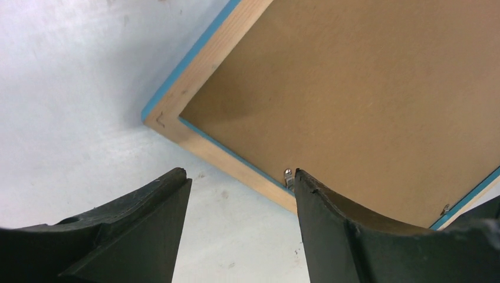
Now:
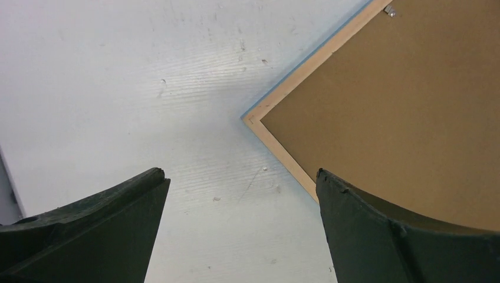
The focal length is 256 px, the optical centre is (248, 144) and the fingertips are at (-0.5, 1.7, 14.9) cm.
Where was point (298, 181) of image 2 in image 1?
[246, 185]
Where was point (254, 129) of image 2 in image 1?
[169, 134]
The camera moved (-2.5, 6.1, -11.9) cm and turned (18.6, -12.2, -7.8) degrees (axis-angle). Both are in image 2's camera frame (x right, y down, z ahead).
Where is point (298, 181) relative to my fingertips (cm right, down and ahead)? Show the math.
Match in image 1: (246, 185)
Lens distortion: small
Corrected for the turn = (246, 185) rotated by (-18.6, 12.2, 7.8) degrees = (292, 284)
Shift in y = 284 - 181 = 103 px
Pixels from centre = 284 - 144 = 140 px
Depth = (focal length × move down - pixels from centre × move ahead) / shift = (256 × 6.1 - 140 × (-11.9)) / 103 = (1561.6 - (-1666)) / 103 = 3227.6 / 103 = 31.3 cm
Right of the camera = (x - centre x) × depth / focal length = (298 - 248) × 31.3 / 256 = 6.1 cm
Down from the camera = (y - centre y) × depth / focal length = (181 - 144) × 31.3 / 256 = 4.5 cm
Offset = (right, down, depth) - fingertips = (6.1, 4.5, 31.3) - (-0.5, 1.7, 14.9) = (6.6, 2.8, 16.4) cm
If I closed now, would that point be between the fingertips? no
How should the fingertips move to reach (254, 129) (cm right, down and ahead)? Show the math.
Match in image 1: (169, 134)
Lens distortion: small
Corrected for the turn = (169, 134) rotated by (-18.6, 12.2, 7.8) degrees = (221, 211)
Shift in y = 211 - 129 = 82 px
Pixels from centre = 211 - 144 = 67 px
Depth = (focal length × move down - pixels from centre × move ahead) / shift = (256 × 6.1 - 67 × (-11.9)) / 82 = (1561.6 - (-797.3)) / 82 = 2358.9 / 82 = 28.8 cm
Right of the camera = (x - centre x) × depth / focal length = (254 - 248) × 28.8 / 256 = 0.7 cm
Down from the camera = (y - centre y) × depth / focal length = (129 - 144) × 28.8 / 256 = -1.7 cm
Offset = (right, down, depth) - fingertips = (0.7, -1.7, 28.8) - (-0.5, 1.7, 14.9) = (1.2, -3.4, 13.9) cm
If I closed now, would that point be between the fingertips? no
